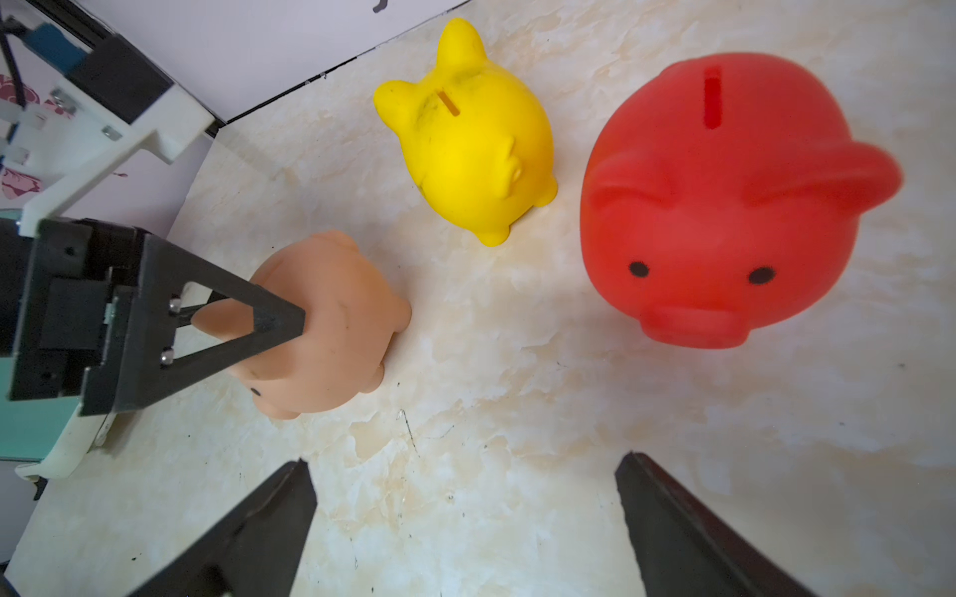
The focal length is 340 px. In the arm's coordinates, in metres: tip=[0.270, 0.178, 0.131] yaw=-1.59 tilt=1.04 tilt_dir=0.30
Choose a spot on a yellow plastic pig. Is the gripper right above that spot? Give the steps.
Yellow plastic pig: at (466, 119)
Going straight down, the gripper lands at: (567, 481)
Error right in the image ≈ -0.012 m
Error up in the image ≈ 0.174 m
Image right, in the arm's axes = (cos(yaw), sin(yaw)) = (cos(-1.59), sin(-1.59)) = (-0.019, -1.000)
Image up, in the arm's axes = (-sin(yaw), cos(yaw)) = (1.000, -0.019)
Move = error right · image right + error up · image up = -0.012 · (-0.019, -1.000) + 0.174 · (1.000, -0.019) = (0.174, 0.009) m
Target = tip + move = (0.270, 0.178) + (0.174, 0.009) = (0.444, 0.187) m
Length of the move = √(0.174² + 0.009²) = 0.174 m
Lined up (within 0.02 m)? 0.174 ≥ 0.02, so no
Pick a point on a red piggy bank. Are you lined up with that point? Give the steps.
Red piggy bank: at (732, 179)
Going straight down, the gripper lands at: (567, 481)
Error right in the image ≈ 0.090 m
Error up in the image ≈ 0.084 m
Image right, in the arm's axes = (cos(yaw), sin(yaw)) = (cos(-1.59), sin(-1.59)) = (-0.019, -1.000)
Image up, in the arm's axes = (-sin(yaw), cos(yaw)) = (1.000, -0.019)
Move = error right · image right + error up · image up = 0.090 · (-0.019, -1.000) + 0.084 · (1.000, -0.019) = (0.082, -0.092) m
Target = tip + move = (0.270, 0.178) + (0.082, -0.092) = (0.352, 0.086) m
Length of the move = √(0.082² + (-0.092)²) = 0.123 m
Lined up (within 0.02 m)? 0.123 ≥ 0.02, so no
